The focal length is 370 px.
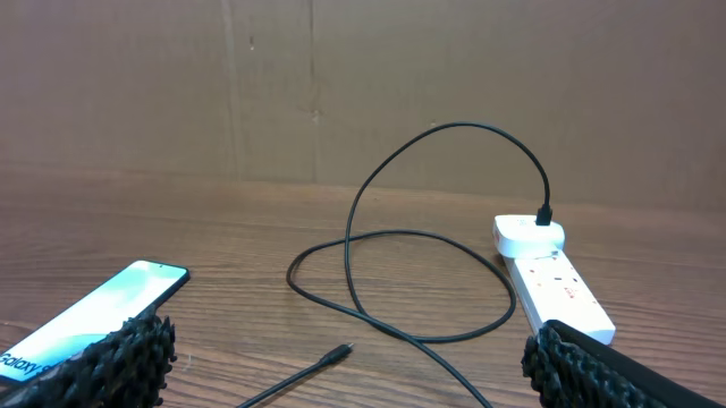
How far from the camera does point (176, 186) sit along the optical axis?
634 mm

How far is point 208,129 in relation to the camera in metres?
0.64

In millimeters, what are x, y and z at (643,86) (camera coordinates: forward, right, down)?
(510, 398, -162)

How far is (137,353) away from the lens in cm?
7.9

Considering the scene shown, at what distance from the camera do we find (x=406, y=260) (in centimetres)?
43.9

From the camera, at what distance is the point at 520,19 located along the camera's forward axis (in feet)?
1.65

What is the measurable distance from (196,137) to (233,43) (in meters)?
0.18

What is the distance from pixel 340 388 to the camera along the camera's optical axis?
0.28m

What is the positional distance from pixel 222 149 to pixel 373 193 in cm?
28.0

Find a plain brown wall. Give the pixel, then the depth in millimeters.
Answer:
(339, 78), 572 millimeters

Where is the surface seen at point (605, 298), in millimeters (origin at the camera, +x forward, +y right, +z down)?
(376, 253, 99)

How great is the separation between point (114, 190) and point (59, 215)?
0.09 meters

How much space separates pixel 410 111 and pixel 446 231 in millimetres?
201

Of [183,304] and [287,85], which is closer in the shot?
[183,304]

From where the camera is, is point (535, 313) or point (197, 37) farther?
point (197, 37)

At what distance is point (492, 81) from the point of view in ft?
1.77

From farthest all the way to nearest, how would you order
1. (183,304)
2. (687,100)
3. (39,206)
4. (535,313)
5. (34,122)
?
1. (34,122)
2. (39,206)
3. (687,100)
4. (183,304)
5. (535,313)

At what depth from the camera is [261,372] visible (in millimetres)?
297
